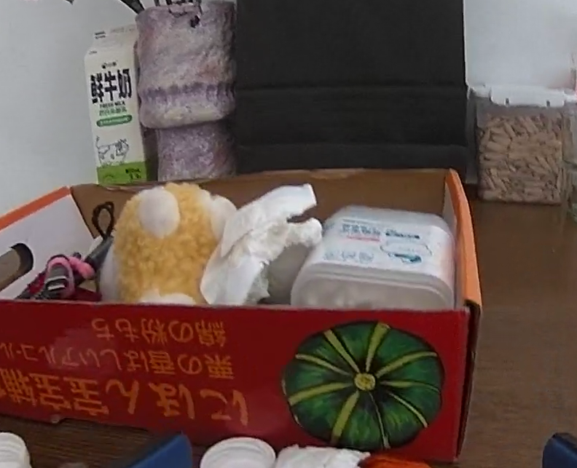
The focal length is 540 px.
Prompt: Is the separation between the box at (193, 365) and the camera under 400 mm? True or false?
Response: True

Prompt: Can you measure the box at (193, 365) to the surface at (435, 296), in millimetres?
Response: About 96 mm.

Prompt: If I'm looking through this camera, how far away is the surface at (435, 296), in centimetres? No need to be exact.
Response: The surface at (435, 296) sits about 20 cm away.

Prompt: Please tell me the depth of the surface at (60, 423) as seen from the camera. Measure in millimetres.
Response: 247 mm.

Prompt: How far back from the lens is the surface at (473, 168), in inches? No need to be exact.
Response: Its depth is about 23 in.

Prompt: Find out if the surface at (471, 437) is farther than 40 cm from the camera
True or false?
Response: False

